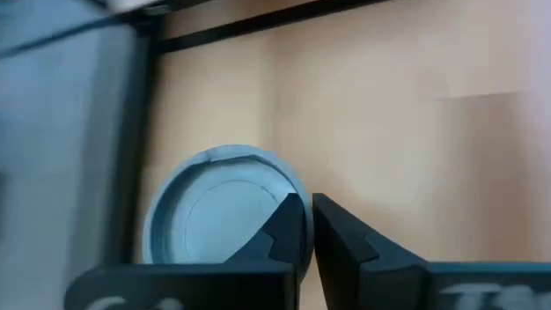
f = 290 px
**Tell me the distance between the camera and the can at x=223, y=217. Use cm. Use a full sentence.**
Looking through the camera, the can at x=223, y=217 is about 11.2 centimeters away.

**how far away is the point at x=403, y=201 from the camera in this shot
Use cm. Use a full sentence.**
The estimated depth of the point at x=403, y=201 from the camera is 14.0 centimeters.

**Let me know how far beyond the point at x=332, y=113 the point at x=129, y=86 sits along the viewing direction. Use cm. Use a full sentence.**
Relative to the camera, the point at x=129, y=86 is deeper than the point at x=332, y=113 by 4.7 centimeters.

**How far from the camera would you say the point at x=149, y=167 is? Use cm. Use a full sentence.**
The camera sees the point at x=149, y=167 at a depth of 21.1 centimeters.

**Estimate the distance between the camera and the point at x=122, y=125. Use cm. Use a full sentence.**
In camera coordinates, the point at x=122, y=125 has a depth of 20.8 centimeters.

